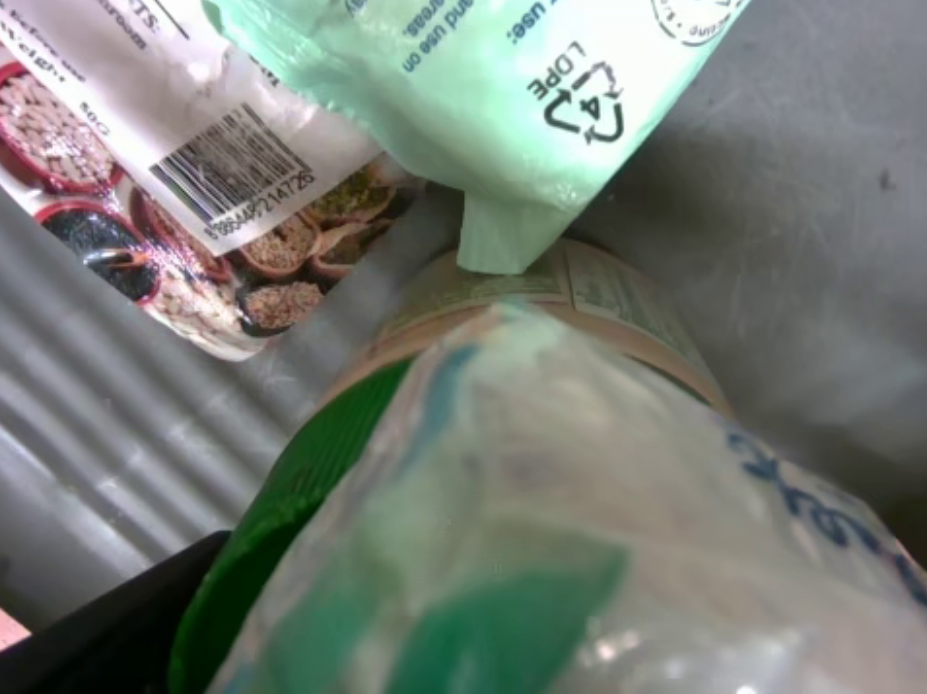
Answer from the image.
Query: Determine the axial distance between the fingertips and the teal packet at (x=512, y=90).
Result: Approximately 0.6 centimetres
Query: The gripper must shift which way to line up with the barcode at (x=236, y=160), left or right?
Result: Left
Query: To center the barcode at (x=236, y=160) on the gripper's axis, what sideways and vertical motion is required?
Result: 4.2 centimetres to the left, 5.6 centimetres up
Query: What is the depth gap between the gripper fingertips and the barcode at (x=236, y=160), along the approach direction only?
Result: Approximately 2.5 centimetres
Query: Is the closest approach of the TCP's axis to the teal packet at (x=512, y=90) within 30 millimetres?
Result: No
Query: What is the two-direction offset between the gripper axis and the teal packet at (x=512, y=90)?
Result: 0.1 centimetres to the left, 6.7 centimetres up
